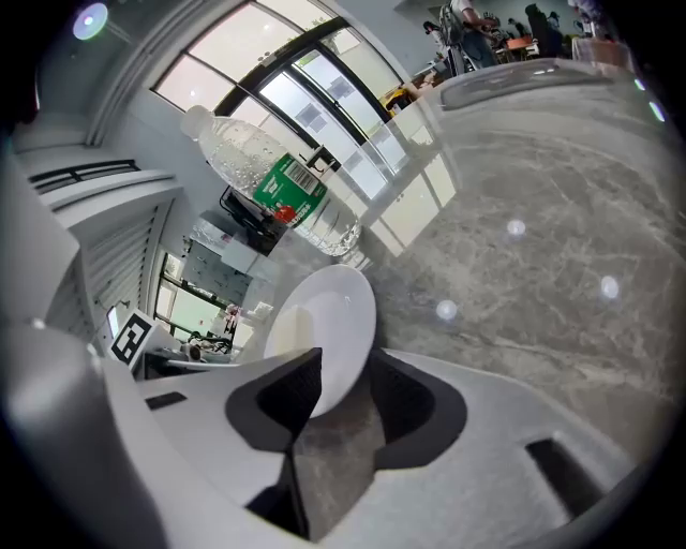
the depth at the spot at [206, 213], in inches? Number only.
90.5
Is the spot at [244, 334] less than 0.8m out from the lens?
Yes
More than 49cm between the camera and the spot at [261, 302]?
No
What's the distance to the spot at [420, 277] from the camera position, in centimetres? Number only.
11.8
